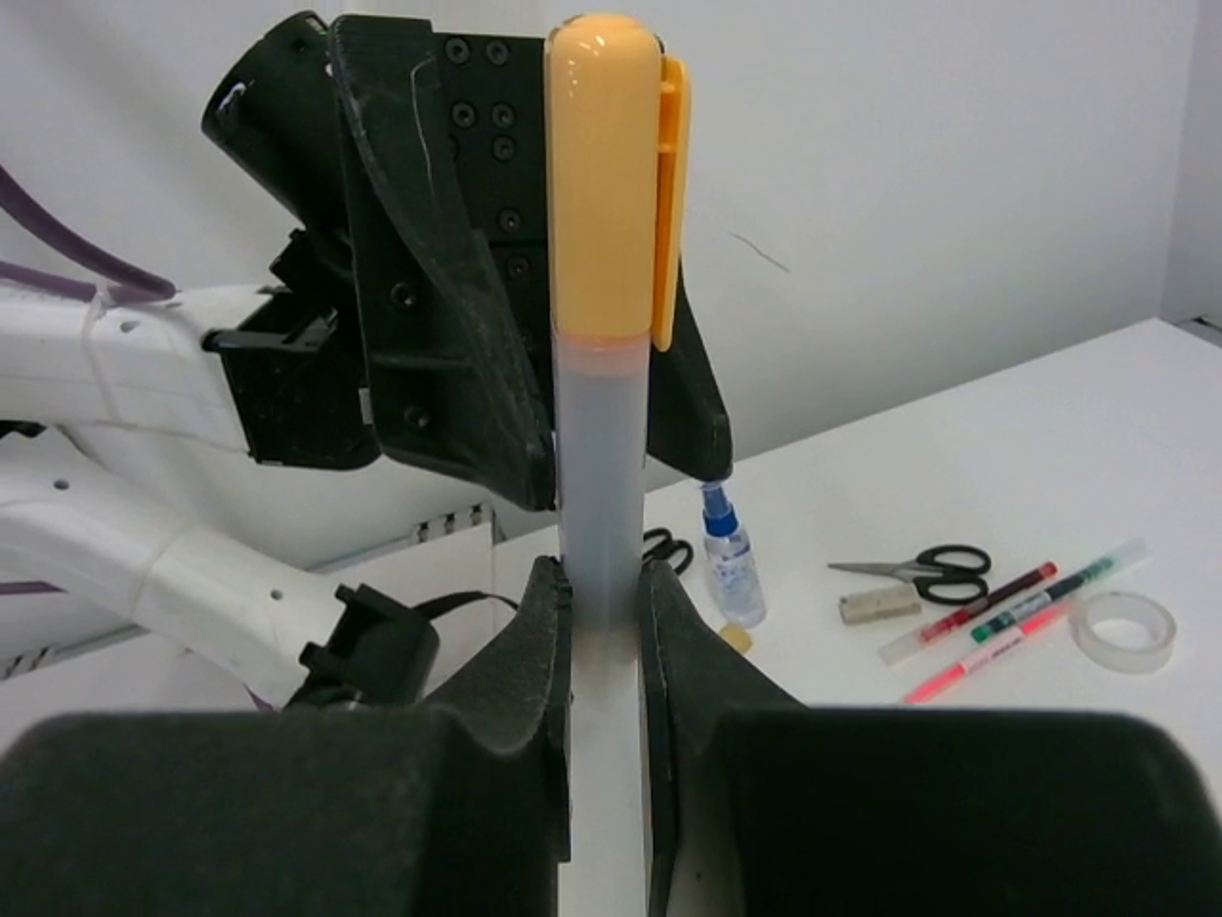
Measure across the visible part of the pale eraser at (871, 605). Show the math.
Actual size ≈ 5.6 cm
Opposite edges: (840, 611), (919, 597)
Apparent size = √((919 − 840)² + (611 − 597)²) = 80 px
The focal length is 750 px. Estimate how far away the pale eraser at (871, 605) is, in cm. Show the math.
Distance from the camera = focal length × actual size ÷ apparent size = 750 × 5.6 ÷ 80 = 52.5 cm
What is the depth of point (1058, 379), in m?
0.69
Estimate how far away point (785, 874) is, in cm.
3.7
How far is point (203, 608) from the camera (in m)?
0.40
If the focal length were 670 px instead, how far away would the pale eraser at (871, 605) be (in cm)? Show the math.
Distance from the camera = focal length × actual size ÷ apparent size = 670 × 5.6 ÷ 80 = 46.9 cm
